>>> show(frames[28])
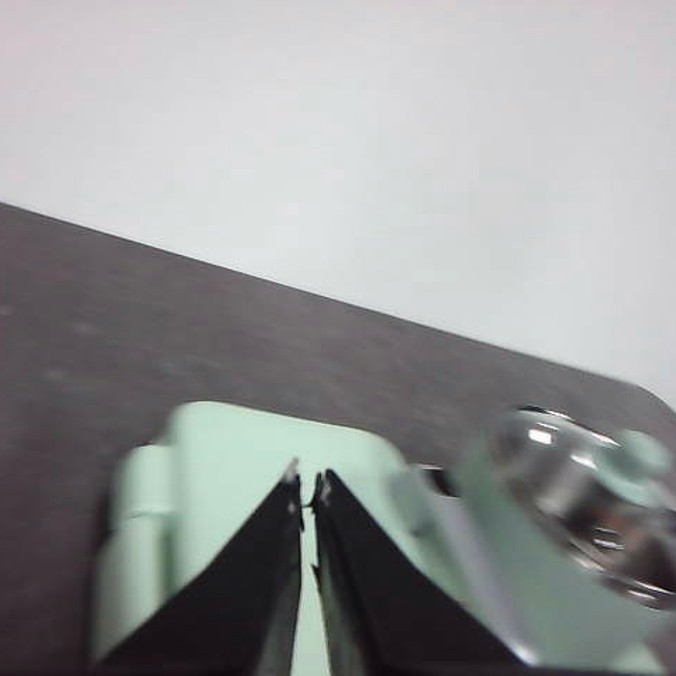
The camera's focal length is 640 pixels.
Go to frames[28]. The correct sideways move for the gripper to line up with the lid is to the right.
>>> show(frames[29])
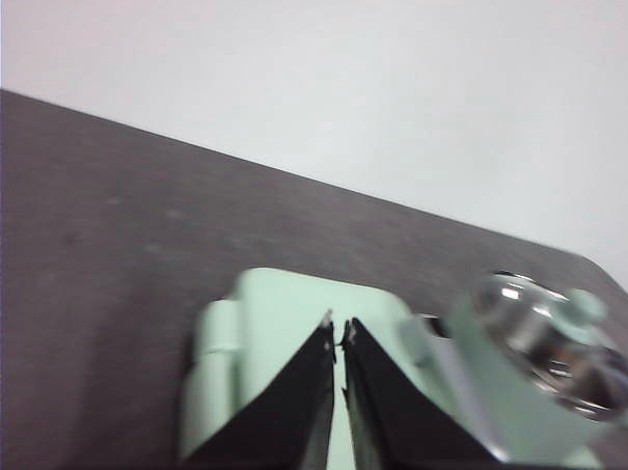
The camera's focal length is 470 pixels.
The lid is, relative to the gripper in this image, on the right.
